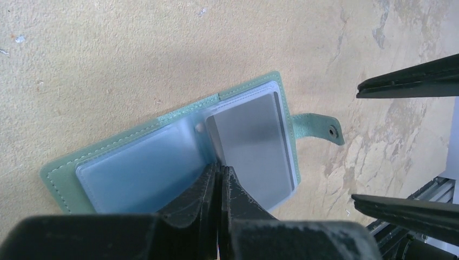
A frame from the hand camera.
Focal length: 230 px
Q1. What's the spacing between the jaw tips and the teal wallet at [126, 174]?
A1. 55 millimeters.

